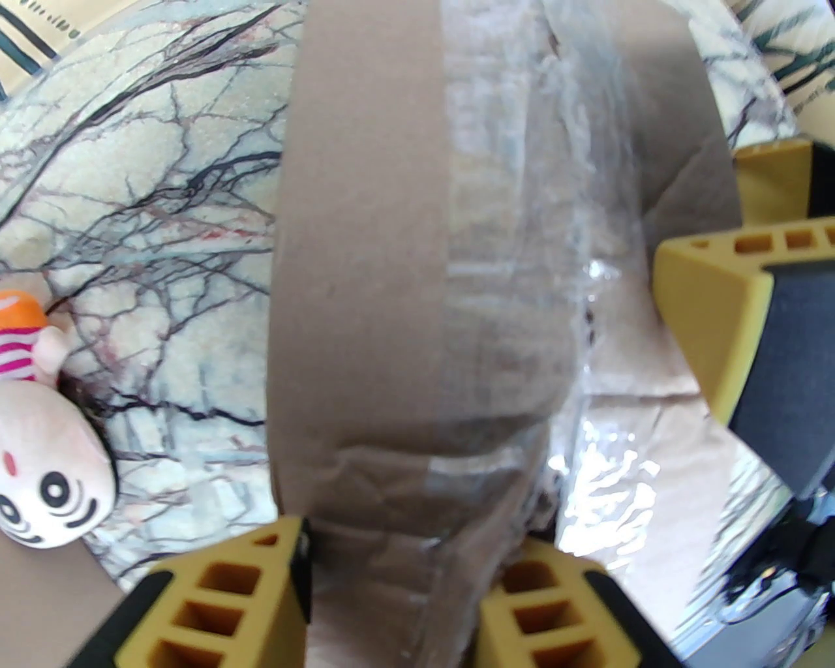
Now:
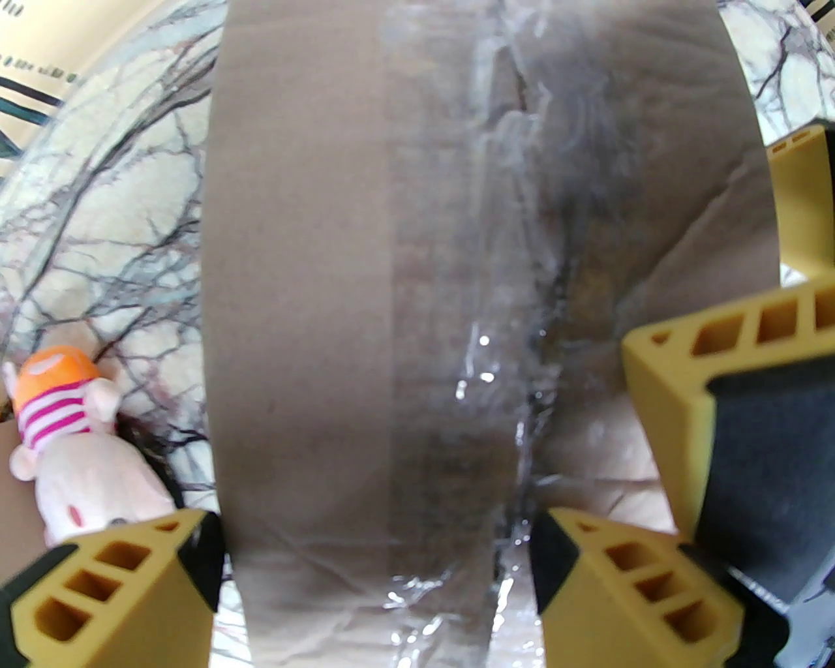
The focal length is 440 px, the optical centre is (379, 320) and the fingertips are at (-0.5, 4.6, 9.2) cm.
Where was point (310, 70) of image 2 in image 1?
[382, 26]
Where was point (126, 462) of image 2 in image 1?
[67, 416]
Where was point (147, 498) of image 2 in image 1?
[86, 455]
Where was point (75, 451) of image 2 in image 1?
[18, 397]
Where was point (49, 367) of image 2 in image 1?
[5, 307]
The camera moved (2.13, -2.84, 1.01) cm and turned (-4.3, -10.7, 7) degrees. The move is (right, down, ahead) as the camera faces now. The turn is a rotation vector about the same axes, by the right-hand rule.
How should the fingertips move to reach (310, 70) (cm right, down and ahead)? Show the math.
Same point in image 1: (382, 26)
Lens distortion: small
With the camera's turn undone = (382, 26) rotated by (4.3, 10.7, -7) degrees = (427, -31)
Shift in x = 427 - 310 = 117 px
Pixels from centre = 427 - 379 = 48 px
Depth = (focal length * move right - pixels from centre * move ahead) / shift = (440 * 2.13 - 48 * 1.01) / 117 = (937.2 - 48.48) / 117 = 888.72 / 117 = 7.6 cm
Right of the camera: about -1.4 cm
Down from the camera: about -5.0 cm
Offset = (right, down, depth) - fingertips = (-1.4, -5.0, 7.6) - (-0.5, 4.6, 9.2) = (-0.9, -9.6, -1.6) cm
Between the fingers? no
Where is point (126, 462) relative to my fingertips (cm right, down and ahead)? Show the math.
Same point in image 1: (67, 416)
Lens distortion: too large to triangulate
Depth by eye: about 22.4 cm
Right of the camera: about -15.6 cm
Down from the camera: about 8.7 cm
Offset = (right, down, depth) - fingertips = (-15.6, 8.7, 22.4) - (-0.5, 4.6, 9.2) = (-15.1, 4.1, 13.2) cm
Between the fingers? no
